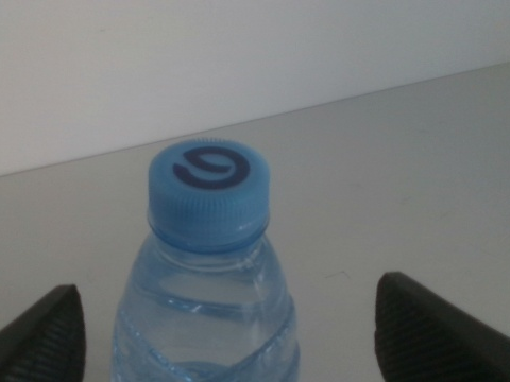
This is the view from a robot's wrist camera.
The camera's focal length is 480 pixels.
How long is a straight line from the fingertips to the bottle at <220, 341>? Estimated at 161 millimeters.
